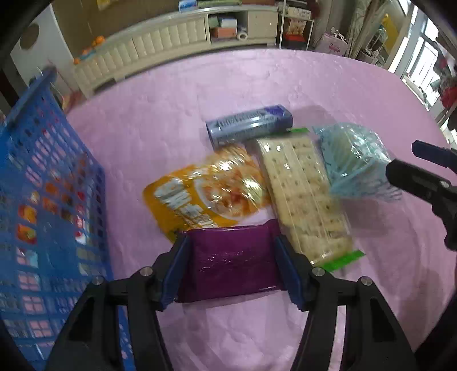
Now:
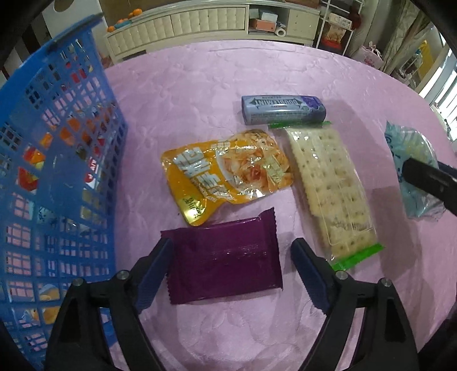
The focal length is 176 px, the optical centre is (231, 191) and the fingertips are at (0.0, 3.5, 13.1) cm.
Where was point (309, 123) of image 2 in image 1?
[279, 133]
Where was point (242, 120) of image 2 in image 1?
[210, 145]
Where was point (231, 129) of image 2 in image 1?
[201, 158]
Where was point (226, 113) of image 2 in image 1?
[194, 142]
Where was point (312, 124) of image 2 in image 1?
[283, 134]
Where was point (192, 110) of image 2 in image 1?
[161, 145]
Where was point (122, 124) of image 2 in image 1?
[98, 172]
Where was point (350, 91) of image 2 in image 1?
[317, 89]
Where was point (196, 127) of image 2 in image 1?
[168, 163]
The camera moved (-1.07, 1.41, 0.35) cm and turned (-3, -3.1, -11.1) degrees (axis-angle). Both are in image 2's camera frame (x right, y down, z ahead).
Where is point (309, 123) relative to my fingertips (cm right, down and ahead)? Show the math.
Match in image 1: (279, 133)
Lens distortion: too large to triangulate
Depth by eye ≈ 13.7 cm
Right of the camera ≈ 7.0 cm
Down from the camera ≈ -6.1 cm
From the fingertips = (right, down, depth) − fingertips = (7.0, -6.1, 13.7) − (0.0, 3.5, 13.1) = (7.0, -9.6, 0.6) cm
Would closing now pinch that exact spot? no
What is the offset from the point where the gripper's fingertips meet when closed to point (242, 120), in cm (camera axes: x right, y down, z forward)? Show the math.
Match in image 1: (210, 145)
Lens distortion: too large to triangulate
Depth by eye ≈ 14.7 cm
Right of the camera ≈ 1.0 cm
Down from the camera ≈ -6.4 cm
From the fingertips = (right, down, depth) − fingertips = (1.0, -6.4, 14.7) − (0.0, 3.5, 13.1) = (1.0, -9.9, 1.6) cm
Would closing now pinch that exact spot? no
